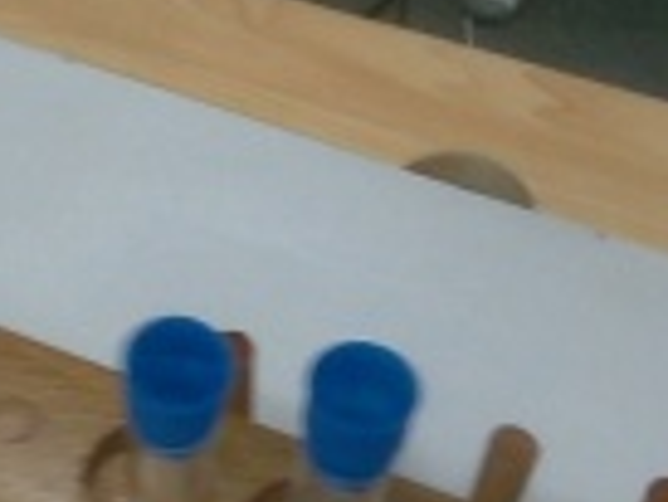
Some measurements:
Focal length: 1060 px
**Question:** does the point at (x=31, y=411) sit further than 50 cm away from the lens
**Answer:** No

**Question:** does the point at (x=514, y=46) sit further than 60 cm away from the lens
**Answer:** Yes

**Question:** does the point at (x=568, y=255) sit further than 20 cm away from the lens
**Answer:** Yes

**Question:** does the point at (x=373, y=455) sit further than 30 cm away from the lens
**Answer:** No

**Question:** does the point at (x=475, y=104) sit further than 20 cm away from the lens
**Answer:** Yes

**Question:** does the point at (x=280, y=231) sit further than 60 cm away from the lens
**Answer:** No

